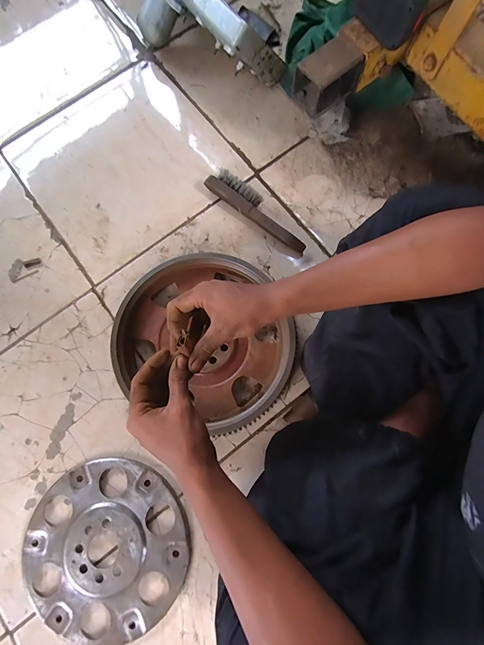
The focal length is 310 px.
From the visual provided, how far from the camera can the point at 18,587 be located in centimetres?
50.3

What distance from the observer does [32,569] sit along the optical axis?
502mm

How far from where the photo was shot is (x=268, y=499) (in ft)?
1.219

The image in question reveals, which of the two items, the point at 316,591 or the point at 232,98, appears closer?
the point at 316,591

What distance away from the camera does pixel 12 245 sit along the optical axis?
61.9 centimetres

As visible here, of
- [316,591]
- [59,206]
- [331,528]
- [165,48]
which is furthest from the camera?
[165,48]

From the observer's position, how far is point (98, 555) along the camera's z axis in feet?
1.646

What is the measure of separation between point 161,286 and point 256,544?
1.403 feet

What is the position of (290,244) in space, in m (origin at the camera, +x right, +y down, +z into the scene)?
(0.095, -0.152, 0.595)

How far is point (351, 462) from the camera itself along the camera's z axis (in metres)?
0.402

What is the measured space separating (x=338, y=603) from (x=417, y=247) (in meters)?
0.351

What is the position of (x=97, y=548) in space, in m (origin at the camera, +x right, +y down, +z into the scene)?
(-0.237, 0.372, 0.505)

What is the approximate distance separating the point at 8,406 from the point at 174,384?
425mm

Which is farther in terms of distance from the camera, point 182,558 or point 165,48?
point 165,48

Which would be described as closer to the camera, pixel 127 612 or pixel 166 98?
pixel 127 612

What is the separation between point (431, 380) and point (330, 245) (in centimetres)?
31.3

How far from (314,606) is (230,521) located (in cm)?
10.1

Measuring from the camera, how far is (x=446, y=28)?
0.482 metres

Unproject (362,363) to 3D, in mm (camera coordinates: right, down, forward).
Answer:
(167, 58, 428)

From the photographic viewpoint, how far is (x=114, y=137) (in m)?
0.664

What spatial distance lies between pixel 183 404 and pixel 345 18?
29.21 inches

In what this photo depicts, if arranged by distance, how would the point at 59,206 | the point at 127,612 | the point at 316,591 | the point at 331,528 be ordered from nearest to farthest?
the point at 316,591
the point at 331,528
the point at 127,612
the point at 59,206

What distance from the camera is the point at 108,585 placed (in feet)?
1.592
